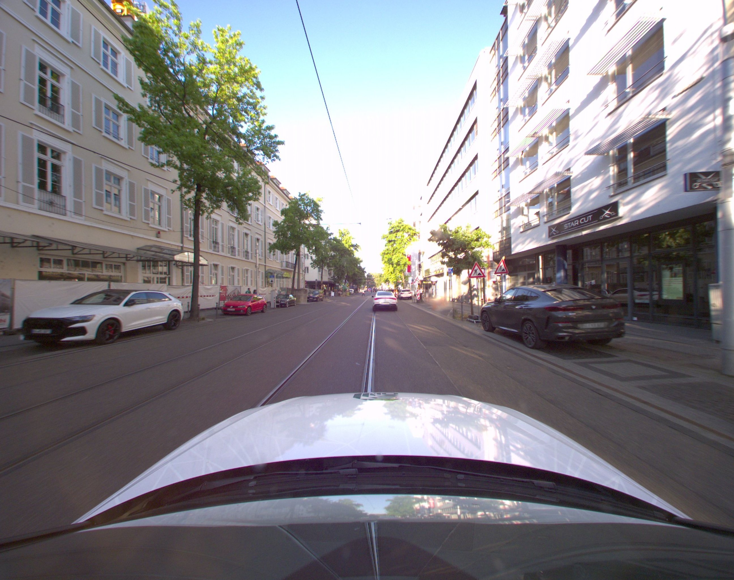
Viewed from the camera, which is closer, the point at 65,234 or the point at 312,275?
the point at 65,234

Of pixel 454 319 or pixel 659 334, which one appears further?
pixel 454 319

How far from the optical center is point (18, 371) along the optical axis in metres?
5.65

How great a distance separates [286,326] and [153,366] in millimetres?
6177

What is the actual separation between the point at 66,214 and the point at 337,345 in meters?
14.9

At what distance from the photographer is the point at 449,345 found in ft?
24.9

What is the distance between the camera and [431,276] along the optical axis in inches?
1773

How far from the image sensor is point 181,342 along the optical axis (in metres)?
8.44

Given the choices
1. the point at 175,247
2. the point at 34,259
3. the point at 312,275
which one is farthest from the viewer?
the point at 312,275

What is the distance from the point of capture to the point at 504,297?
8.96m

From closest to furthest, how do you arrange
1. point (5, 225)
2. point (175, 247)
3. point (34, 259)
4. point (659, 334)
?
point (659, 334)
point (5, 225)
point (34, 259)
point (175, 247)

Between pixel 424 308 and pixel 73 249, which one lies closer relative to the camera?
pixel 73 249

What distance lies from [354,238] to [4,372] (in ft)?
215

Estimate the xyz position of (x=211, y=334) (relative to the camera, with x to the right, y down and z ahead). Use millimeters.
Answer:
(-5893, 1664, 10094)

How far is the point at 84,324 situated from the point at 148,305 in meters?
2.36

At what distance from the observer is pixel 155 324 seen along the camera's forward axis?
10801 millimetres

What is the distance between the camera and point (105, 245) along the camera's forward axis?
47.1 ft

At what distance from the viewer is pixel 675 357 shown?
5.76 metres

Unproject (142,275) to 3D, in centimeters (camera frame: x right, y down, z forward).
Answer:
(-1407, -81, 1682)

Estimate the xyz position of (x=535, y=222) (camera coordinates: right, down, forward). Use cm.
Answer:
(926, -367, 1557)

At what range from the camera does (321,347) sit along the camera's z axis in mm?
7390

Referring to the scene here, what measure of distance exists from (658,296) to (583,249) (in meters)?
4.64

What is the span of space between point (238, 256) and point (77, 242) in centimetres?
1544
